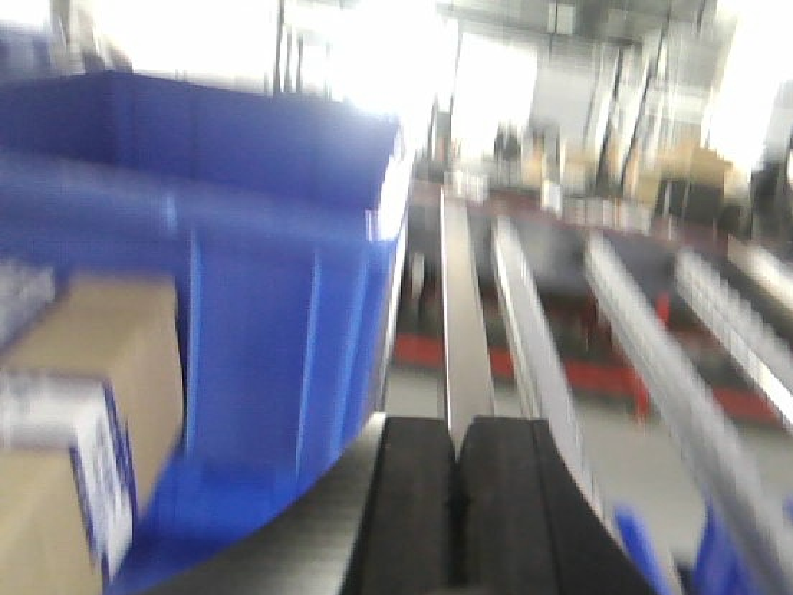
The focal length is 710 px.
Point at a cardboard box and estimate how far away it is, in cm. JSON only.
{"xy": [109, 331], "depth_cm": 32.9}
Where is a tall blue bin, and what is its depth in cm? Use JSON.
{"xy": [119, 201], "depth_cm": 34.0}
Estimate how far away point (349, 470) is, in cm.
10.1
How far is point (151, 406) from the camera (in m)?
0.356
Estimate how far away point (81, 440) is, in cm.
29.5
